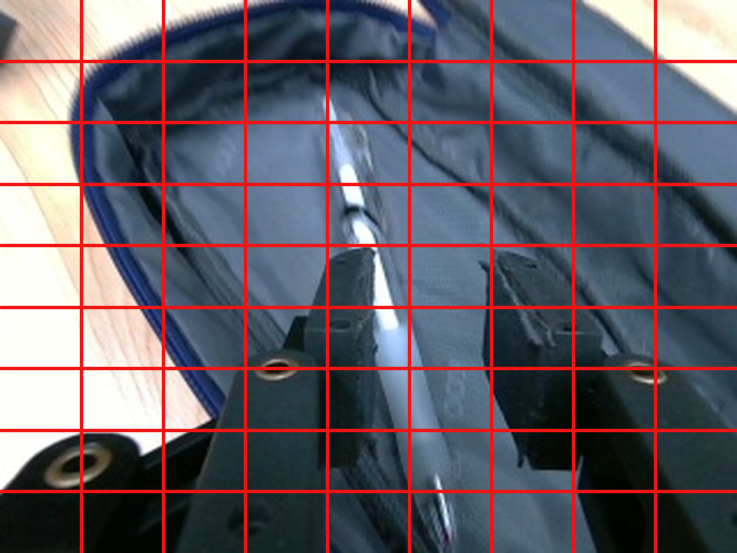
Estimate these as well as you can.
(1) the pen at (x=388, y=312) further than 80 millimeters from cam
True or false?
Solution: True.
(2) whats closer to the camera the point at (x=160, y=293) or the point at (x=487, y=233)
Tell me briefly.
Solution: The point at (x=160, y=293), I think.
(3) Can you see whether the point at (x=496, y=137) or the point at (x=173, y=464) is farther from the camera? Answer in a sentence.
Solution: The farther one is the point at (x=496, y=137).
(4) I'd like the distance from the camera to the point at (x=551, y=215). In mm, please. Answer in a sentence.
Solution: Its depth is about 163 millimeters.
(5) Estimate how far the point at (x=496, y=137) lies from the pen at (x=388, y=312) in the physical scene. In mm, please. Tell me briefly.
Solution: About 75 millimeters apart.
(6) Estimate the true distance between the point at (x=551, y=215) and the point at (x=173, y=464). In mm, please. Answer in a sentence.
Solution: I get 137 millimeters.
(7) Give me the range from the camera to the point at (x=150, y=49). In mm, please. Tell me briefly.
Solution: Somewhere near 143 millimeters.
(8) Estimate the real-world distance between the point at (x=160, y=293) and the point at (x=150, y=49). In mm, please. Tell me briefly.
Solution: Estimated: 76 millimeters.
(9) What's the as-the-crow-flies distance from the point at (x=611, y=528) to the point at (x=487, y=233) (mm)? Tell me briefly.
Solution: Roughly 110 millimeters in a straight line.
